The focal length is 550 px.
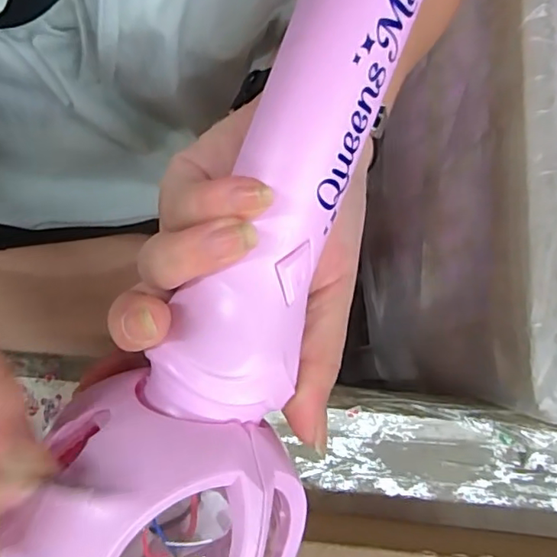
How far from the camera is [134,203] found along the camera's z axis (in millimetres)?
377

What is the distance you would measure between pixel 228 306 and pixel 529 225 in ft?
0.654

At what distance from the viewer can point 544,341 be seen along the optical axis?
0.286m

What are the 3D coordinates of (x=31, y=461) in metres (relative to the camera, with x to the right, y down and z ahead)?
(-0.064, 0.047, 0.135)

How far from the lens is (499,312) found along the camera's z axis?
327 mm

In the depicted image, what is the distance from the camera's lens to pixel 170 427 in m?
0.160

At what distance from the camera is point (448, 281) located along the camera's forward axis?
0.437m

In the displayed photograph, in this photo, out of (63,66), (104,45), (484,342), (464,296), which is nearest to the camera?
(104,45)

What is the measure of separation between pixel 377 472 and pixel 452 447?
4.2 centimetres

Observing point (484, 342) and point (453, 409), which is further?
point (484, 342)

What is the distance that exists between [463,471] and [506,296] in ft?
0.317

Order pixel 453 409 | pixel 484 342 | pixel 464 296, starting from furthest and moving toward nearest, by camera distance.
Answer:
pixel 464 296
pixel 484 342
pixel 453 409

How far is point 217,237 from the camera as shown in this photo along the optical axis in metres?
0.162

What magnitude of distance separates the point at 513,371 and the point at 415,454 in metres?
0.068

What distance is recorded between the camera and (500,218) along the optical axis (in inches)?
13.12

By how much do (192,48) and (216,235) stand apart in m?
0.115

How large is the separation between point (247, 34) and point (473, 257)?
23.3 cm

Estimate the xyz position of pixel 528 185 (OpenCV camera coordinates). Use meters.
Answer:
(0.129, -0.049, 0.306)

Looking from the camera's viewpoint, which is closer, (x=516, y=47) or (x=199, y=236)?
(x=199, y=236)

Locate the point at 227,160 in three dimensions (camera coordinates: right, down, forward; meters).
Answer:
(-0.019, -0.042, 0.197)

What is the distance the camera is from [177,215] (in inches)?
7.04

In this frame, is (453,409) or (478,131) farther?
(478,131)

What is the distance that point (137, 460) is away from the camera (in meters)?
0.153
